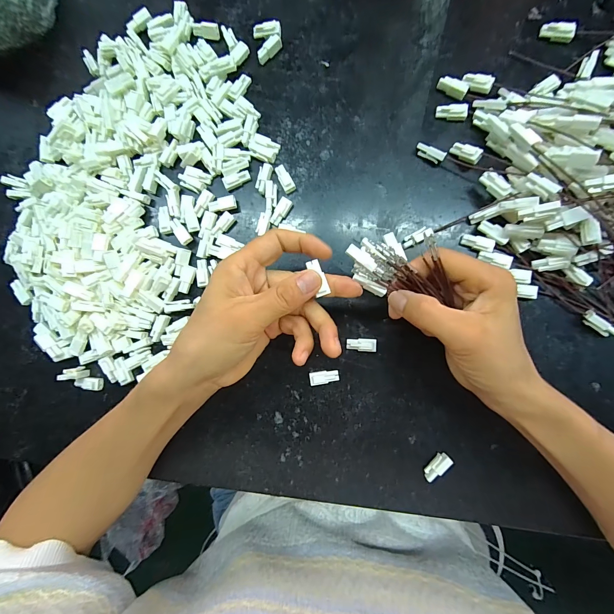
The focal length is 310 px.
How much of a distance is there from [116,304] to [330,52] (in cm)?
30.3

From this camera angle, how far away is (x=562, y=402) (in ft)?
0.645

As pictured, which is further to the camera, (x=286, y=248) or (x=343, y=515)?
(x=343, y=515)

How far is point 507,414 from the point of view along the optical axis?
210mm

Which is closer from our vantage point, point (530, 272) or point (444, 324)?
point (444, 324)

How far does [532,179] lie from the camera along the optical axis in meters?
0.230

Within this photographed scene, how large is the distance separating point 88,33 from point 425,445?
0.504 m

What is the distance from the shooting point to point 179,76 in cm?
28.7

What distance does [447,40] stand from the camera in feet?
0.897

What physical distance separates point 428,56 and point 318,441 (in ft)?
1.166

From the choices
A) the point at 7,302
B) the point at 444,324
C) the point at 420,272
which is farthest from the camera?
the point at 7,302

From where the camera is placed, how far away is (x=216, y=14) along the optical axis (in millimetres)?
292

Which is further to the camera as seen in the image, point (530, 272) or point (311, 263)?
point (530, 272)

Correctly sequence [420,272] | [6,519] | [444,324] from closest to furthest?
[444,324]
[420,272]
[6,519]

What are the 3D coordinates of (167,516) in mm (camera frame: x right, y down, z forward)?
(-467, 700, 1024)

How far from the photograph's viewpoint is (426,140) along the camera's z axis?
0.890 feet

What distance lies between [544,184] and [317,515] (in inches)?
14.04

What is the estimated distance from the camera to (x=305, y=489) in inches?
10.48

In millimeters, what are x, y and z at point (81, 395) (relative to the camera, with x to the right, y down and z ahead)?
(-216, 85, 294)

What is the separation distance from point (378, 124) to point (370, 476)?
1.017 feet

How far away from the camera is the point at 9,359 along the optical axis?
0.987 ft

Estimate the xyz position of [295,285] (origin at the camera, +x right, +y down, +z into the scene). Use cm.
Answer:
(-0.7, -1.4, 19.6)

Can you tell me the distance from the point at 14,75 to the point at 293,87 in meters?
0.288
